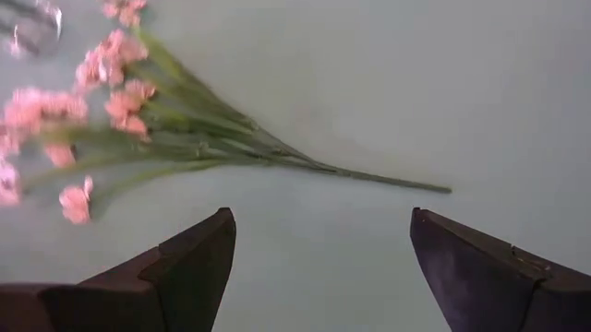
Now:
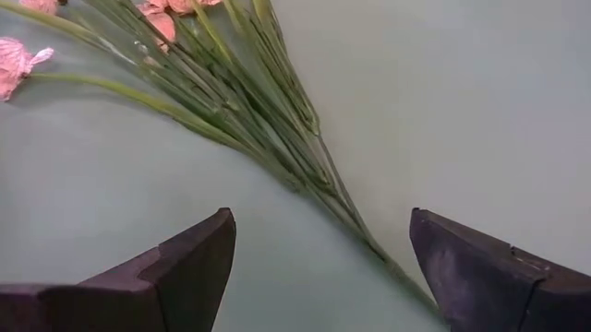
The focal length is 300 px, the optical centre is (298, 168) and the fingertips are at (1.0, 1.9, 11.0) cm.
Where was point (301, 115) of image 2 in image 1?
[243, 124]
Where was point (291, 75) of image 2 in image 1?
[224, 105]
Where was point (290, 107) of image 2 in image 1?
[235, 123]
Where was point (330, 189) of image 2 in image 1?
[284, 153]
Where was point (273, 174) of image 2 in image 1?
[250, 165]
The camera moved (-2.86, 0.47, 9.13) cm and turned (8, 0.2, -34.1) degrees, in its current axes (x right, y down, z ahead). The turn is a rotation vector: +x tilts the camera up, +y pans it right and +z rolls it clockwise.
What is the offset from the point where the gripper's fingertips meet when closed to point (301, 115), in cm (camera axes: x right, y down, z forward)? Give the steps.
In image 1: (243, 124)
Lens distortion: small
Corrected for the turn = (243, 124) rotated by (-8, -0.2, 34.1) degrees = (265, 141)
Parallax in x = 265 - 301 = -36 px
Pixels from centre = 265 - 298 = -33 px
Depth = (focal length × move right - pixels from centre × move ahead) / parallax = (300 × (-2.86) - (-33) × 9.13) / (-36) = (-858 - (-301.29)) / (-36) = -556.71 / (-36) = 15.5 cm
Right of the camera = (x - centre x) × depth / focal length = (301 - 298) × 15.5 / 300 = 0.2 cm
Down from the camera = (y - centre y) × depth / focal length = (115 - 168) × 15.5 / 300 = -2.7 cm
Offset = (right, down, depth) - fingertips = (0.2, -2.7, 15.5) - (1.0, 1.9, 11.0) = (-0.8, -4.6, 4.5) cm
If I closed now, would that point be between the fingertips? no
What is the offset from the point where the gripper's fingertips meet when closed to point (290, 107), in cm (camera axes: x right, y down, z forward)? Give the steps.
In image 1: (235, 123)
Lens distortion: small
Corrected for the turn = (235, 123) rotated by (-8, -0.2, 34.1) degrees = (259, 136)
Parallax in x = 259 - 290 = -31 px
Pixels from centre = 259 - 298 = -39 px
Depth = (focal length × move right - pixels from centre × move ahead) / parallax = (300 × (-2.86) - (-39) × 9.13) / (-31) = (-858 - (-356.07)) / (-31) = -501.93 / (-31) = 16.2 cm
Right of the camera = (x - centre x) × depth / focal length = (290 - 298) × 16.2 / 300 = -0.4 cm
Down from the camera = (y - centre y) × depth / focal length = (107 - 168) × 16.2 / 300 = -3.3 cm
Offset = (right, down, depth) - fingertips = (-0.4, -3.3, 16.2) - (1.0, 1.9, 11.0) = (-1.4, -5.2, 5.2) cm
If I closed now, would that point be between the fingertips? no
